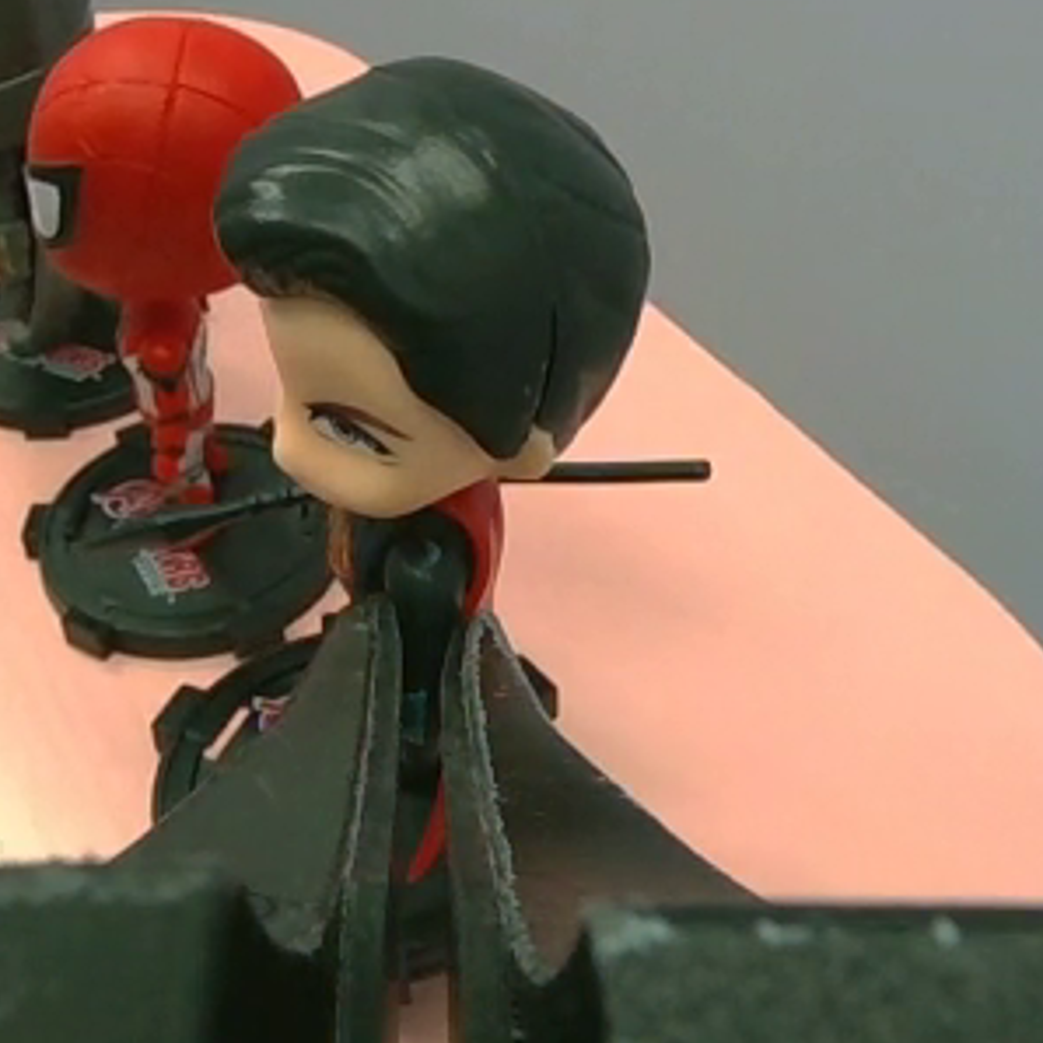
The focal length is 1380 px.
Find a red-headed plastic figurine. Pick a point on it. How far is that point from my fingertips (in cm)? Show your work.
Where the fingertips would meet: at (424, 635), depth ≈ 14.9 cm
Red-headed plastic figurine: at (141, 117), depth ≈ 18.1 cm
Ahead = object depth - fingertip depth = 18.1 - 14.9 = 3.2 cm
Right of the fingertips ≈ -3.8 cm
Down from the fingertips ≈ -6.4 cm
Straight-line distance = sqrt(ahead^2 + right^2 + down^2) = sqrt(3.2^2 + (-3.8)^2 + (-6.4)^2) = 8.1 cm
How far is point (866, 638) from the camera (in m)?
0.227
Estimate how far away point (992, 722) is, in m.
0.214
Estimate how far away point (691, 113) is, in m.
0.624
